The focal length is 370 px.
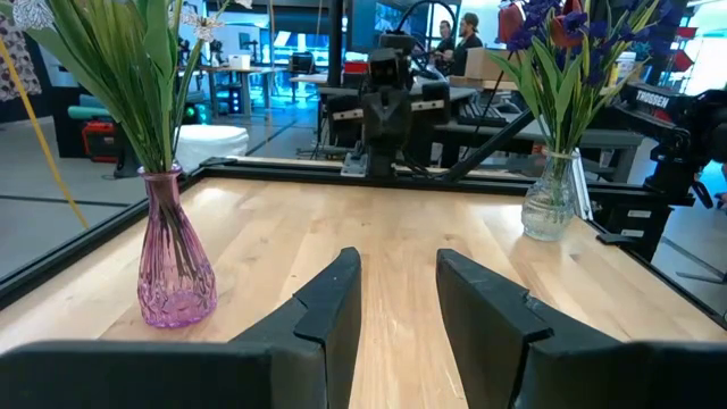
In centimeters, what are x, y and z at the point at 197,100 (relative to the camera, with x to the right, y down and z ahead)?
(-219.9, -140.0, 474.8)

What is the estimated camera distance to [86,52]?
25.4 centimetres

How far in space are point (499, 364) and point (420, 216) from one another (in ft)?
1.826

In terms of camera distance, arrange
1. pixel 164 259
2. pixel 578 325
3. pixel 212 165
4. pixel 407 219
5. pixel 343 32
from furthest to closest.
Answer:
1. pixel 343 32
2. pixel 212 165
3. pixel 407 219
4. pixel 164 259
5. pixel 578 325

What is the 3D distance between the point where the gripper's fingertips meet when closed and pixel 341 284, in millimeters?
33

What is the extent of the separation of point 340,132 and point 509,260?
0.316 m

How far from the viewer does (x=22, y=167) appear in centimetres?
344.7

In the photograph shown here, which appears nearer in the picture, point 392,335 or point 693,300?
point 392,335

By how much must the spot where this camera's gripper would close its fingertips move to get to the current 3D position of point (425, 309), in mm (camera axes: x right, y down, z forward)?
(51, 86, 274)

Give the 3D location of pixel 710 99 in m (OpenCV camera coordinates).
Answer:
(0.604, -0.192, 0.641)

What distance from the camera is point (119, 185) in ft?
10.314

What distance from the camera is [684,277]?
212.3 cm

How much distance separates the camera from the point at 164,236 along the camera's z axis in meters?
0.321

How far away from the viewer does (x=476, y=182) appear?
754 millimetres

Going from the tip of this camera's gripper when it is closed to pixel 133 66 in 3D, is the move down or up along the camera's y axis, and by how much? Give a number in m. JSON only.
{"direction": "up", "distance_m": 0.120}

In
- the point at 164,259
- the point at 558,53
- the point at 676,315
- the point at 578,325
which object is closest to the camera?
the point at 578,325

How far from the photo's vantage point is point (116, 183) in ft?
10.496

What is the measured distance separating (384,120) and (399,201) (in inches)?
7.96

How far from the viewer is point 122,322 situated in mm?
341

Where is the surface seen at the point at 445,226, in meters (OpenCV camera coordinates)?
(0.126, 0.029, 0.586)

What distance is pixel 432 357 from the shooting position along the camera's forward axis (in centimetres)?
32.1

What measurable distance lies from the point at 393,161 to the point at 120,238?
48.2 cm

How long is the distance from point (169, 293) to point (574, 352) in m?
0.352

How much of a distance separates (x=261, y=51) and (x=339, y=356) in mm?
5525

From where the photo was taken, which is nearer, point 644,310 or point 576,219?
point 644,310

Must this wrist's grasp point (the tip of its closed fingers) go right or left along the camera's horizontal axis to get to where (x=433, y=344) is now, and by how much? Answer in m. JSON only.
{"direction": "right", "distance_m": 0.051}

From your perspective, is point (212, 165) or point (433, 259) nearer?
point (433, 259)
